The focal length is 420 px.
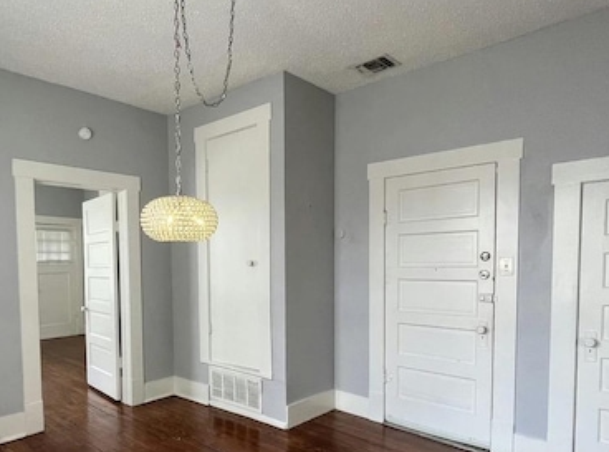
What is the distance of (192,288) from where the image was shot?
13.1ft

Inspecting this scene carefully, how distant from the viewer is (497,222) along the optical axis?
10.4 feet

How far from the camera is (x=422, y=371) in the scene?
3366 mm

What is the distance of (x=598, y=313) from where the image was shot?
9.18ft

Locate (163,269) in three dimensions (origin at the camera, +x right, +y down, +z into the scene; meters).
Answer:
(-1.47, 0.46, 4.10)

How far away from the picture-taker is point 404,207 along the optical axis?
3.56m

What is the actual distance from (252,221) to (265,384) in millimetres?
1402

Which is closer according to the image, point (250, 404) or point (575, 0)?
point (575, 0)

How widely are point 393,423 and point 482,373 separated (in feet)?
2.79

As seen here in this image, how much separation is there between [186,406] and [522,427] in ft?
9.02

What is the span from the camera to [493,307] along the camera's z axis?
3.12m

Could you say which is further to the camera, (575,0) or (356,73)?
(356,73)

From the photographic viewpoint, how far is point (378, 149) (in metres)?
3.74

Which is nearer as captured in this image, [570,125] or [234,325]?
[570,125]

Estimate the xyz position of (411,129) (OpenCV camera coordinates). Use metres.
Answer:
(0.80, -0.71, 3.59)

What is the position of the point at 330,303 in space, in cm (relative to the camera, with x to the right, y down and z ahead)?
(20, 74, 382)

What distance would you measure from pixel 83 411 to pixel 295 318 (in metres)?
2.18

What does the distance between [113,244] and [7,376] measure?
4.86ft

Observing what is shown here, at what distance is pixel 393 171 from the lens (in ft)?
11.9

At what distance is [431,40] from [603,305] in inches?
79.7

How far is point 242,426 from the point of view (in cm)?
328
